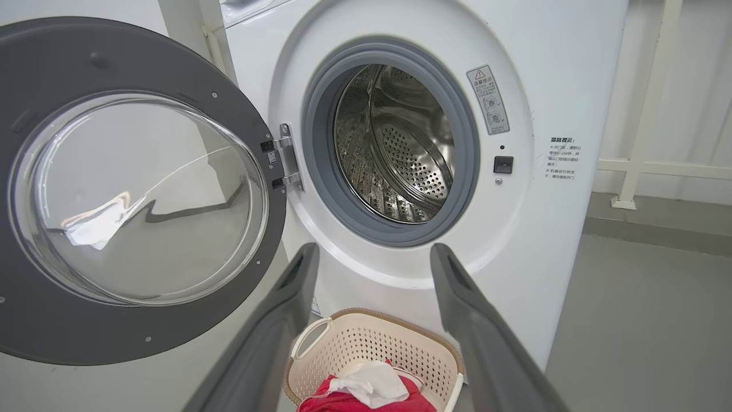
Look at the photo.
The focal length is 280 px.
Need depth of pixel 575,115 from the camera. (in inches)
It's 11.2 inches away.

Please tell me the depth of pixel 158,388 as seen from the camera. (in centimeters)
65.0 centimeters from the camera.

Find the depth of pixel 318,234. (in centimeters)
Approximately 63.4 centimeters.

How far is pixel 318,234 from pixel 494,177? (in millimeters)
Close to 389 millimeters.

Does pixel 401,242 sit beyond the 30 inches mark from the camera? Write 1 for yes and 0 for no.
0

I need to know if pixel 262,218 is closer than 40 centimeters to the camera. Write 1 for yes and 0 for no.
0

